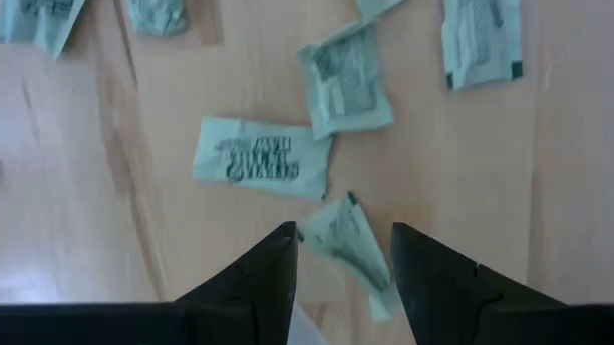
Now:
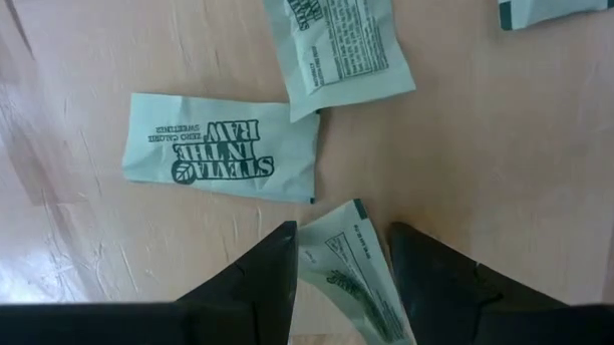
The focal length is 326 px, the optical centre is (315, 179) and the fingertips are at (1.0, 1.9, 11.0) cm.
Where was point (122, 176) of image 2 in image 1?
[190, 174]
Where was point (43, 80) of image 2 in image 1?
[141, 107]
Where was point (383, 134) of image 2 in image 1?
[374, 151]
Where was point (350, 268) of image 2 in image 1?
[348, 244]
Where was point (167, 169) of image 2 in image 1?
[223, 170]
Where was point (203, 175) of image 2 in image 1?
[248, 175]
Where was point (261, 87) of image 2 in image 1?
[293, 117]
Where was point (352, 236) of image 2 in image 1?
[347, 219]
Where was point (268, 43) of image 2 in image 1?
[300, 88]
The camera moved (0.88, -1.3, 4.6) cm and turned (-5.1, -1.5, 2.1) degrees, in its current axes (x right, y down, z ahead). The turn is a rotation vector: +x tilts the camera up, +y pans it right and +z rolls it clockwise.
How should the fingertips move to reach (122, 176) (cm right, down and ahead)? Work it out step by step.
Match in image 1: (190, 174)
Lens distortion: small
Without the rotation = (190, 174) rotated by (5.1, 1.5, -2.1) degrees = (199, 149)
Shift in x = 199 - 122 = 77 px
Pixels from centre = 199 - 315 = -116 px
Depth = (focal length * move right - pixels from centre * move ahead) / shift = (326 * 0.88 - (-116) * 4.6) / 77 = (286.88 - (-533.6)) / 77 = 820.48 / 77 = 10.7 cm
Right of the camera = (x - centre x) * depth / focal length = (122 - 315) * 10.7 / 326 = -6.3 cm
Down from the camera = (y - centre y) * depth / focal length = (176 - 179) * 10.7 / 326 = -0.1 cm
From the fingertips = (right, down, depth) - fingertips = (-6.3, -0.1, 10.7) - (1.0, 1.9, 11.0) = (-7.3, -2.0, -0.3) cm
Between the fingers? no
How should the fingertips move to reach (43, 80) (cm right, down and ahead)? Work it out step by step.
Match in image 1: (141, 107)
Lens distortion: small
Without the rotation = (141, 107) rotated by (5.1, 1.5, -2.1) degrees = (145, 84)
Shift in x = 145 - 43 = 102 px
Pixels from centre = 145 - 315 = -170 px
Depth = (focal length * move right - pixels from centre * move ahead) / shift = (326 * 0.88 - (-170) * 4.6) / 102 = (286.88 - (-782)) / 102 = 1068.88 / 102 = 10.5 cm
Right of the camera = (x - centre x) * depth / focal length = (43 - 315) * 10.5 / 326 = -8.8 cm
Down from the camera = (y - centre y) * depth / focal length = (80 - 179) * 10.5 / 326 = -3.2 cm
From the fingertips = (right, down, depth) - fingertips = (-8.8, -3.2, 10.5) - (1.0, 1.9, 11.0) = (-9.8, -5.1, -0.5) cm
Between the fingers? no
